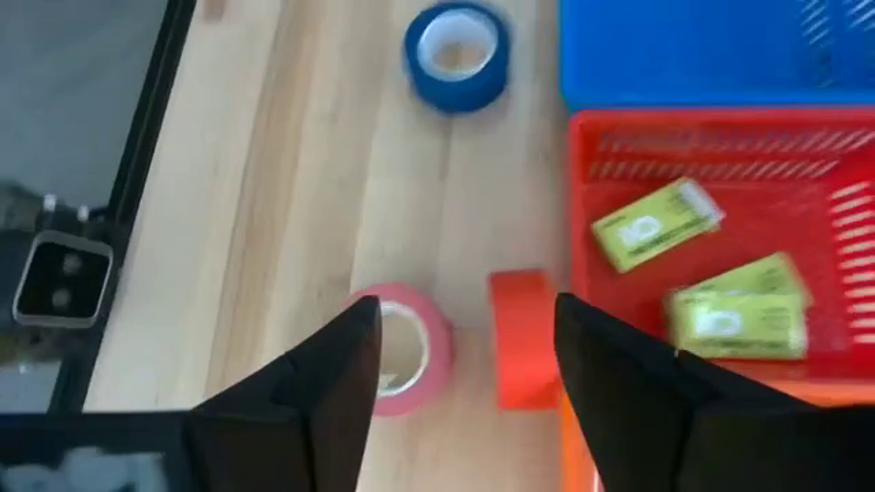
What move in the plane perpendicular to the gripper's axis makes the tool tip face the red basket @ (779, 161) head-on? Use meters. Number only. Positive means right and up. (0.157, 0.019)
What is the distance that the fingertips are from the pink tape roll? Use meters. Number only. 0.114
How far does the hand have to reach forward to get level with the red basket? Use meters. Number only. 0.120
